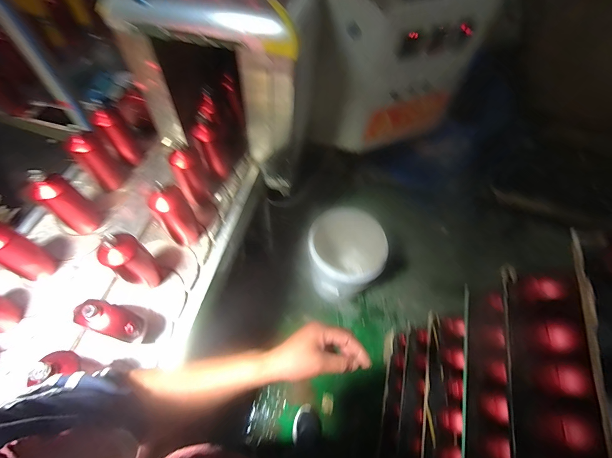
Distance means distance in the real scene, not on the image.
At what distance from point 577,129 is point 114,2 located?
7.167 feet

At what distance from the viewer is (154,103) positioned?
33.33 inches

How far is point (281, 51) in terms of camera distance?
0.657 metres

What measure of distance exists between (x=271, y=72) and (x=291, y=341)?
59.9 cm

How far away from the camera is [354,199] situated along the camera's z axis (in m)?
1.602

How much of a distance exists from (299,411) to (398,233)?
0.938 m

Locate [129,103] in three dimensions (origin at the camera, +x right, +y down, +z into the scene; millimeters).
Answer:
(-529, -375, 923)

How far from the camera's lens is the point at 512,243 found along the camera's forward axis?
144.3cm

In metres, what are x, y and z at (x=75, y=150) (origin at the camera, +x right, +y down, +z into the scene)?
(-0.554, -0.190, 0.742)

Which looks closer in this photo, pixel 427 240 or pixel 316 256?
pixel 316 256

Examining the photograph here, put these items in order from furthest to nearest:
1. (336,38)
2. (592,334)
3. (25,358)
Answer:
(336,38) > (25,358) > (592,334)

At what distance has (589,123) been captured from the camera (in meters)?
1.675

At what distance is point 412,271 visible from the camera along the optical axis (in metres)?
1.523

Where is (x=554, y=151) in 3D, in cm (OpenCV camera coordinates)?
(143.0, -44.8, 177.9)

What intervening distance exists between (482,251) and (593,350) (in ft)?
3.584

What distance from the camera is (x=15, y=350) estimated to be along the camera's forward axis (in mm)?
671

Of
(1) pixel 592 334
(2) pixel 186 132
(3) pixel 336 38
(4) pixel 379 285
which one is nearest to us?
(1) pixel 592 334

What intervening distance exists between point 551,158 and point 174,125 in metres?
2.008

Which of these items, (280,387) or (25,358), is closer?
(25,358)

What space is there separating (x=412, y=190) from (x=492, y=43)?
3.710ft

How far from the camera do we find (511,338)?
1.964ft

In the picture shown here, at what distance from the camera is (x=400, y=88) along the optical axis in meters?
0.932

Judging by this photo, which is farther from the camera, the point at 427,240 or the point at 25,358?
the point at 427,240
